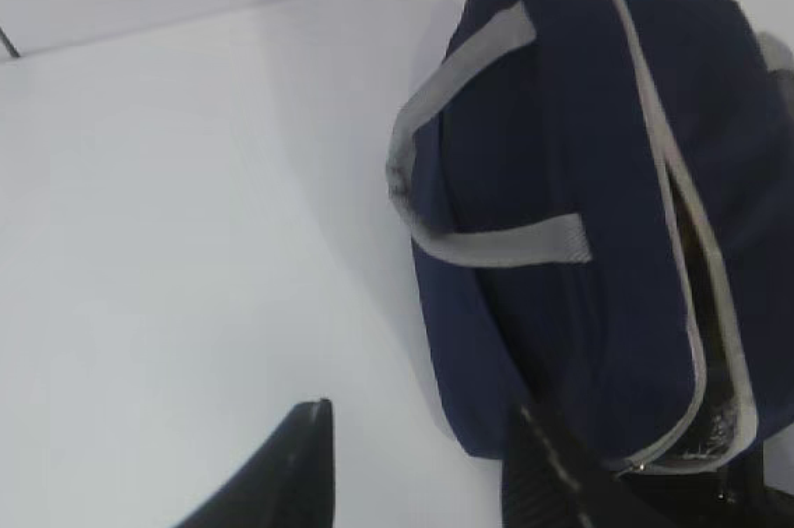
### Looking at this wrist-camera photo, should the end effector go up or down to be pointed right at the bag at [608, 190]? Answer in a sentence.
In my own camera frame, to point at the bag at [608, 190] I have to go up.

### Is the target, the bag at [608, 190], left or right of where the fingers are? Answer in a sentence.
The bag at [608, 190] lies to the gripper's right.

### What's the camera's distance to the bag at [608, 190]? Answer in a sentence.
The range from the camera to the bag at [608, 190] is 9.0 inches.

